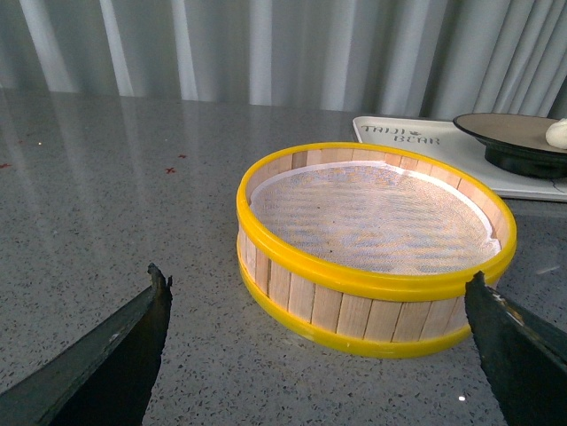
left/right shift for the steamer basket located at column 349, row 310	3.2 centimeters to the right.
Wrist camera up/down from the gripper axis toward the steamer basket	Down.
